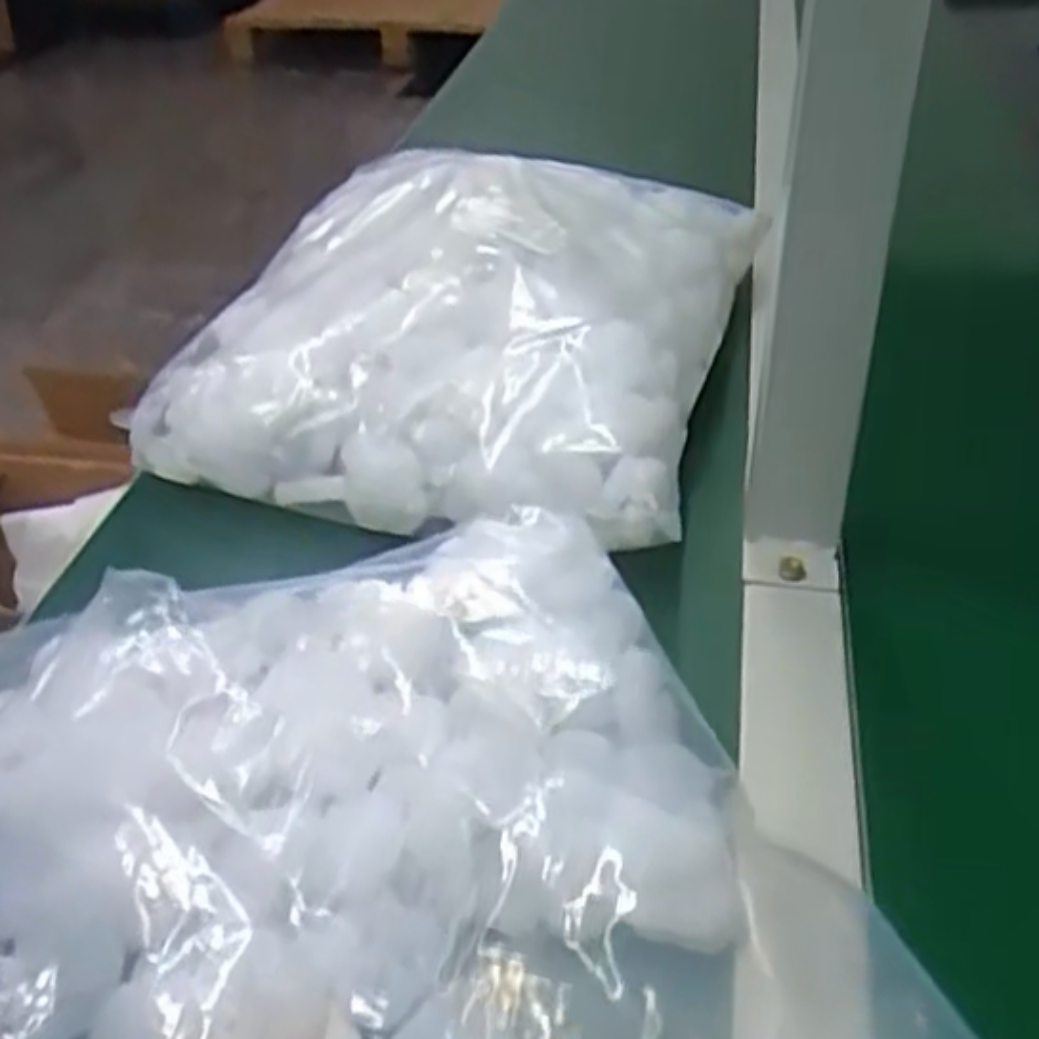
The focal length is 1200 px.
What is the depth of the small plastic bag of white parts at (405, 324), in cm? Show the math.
Opposite edges: (156, 375), (708, 371)
Physical span ≈ 29.4 cm
Span in the image = √((708 − 156)² + (375 − 371)²) = 552 px
Depth = focal length × physical span / span in the image = 1200 × 29.4 / 552 = 63.9 cm
